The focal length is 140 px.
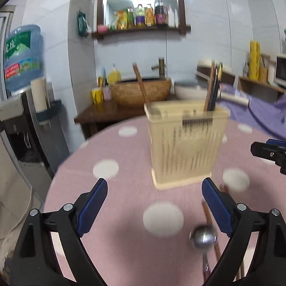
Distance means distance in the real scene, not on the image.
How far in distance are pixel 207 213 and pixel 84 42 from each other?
3.660 feet

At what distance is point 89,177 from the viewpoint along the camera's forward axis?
30.8cm

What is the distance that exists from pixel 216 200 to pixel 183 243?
0.146 m

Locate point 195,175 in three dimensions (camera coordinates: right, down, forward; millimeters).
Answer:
(107, 67, 262)

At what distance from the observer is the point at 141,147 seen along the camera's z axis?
0.406 metres

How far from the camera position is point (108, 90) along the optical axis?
930 mm

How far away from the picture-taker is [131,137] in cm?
45.8

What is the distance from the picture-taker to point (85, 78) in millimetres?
822

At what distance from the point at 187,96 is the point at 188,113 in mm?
484

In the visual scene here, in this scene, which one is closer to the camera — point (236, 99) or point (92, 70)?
point (236, 99)

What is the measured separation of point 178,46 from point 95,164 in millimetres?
1042

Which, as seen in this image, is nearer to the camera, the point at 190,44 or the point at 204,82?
the point at 204,82

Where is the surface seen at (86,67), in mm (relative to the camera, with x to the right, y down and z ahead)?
(-421, -541, 807)

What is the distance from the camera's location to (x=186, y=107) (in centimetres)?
24.8

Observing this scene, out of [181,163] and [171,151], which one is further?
[181,163]

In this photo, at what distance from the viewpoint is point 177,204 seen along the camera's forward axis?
0.228 m

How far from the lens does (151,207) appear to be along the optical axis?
0.757 ft
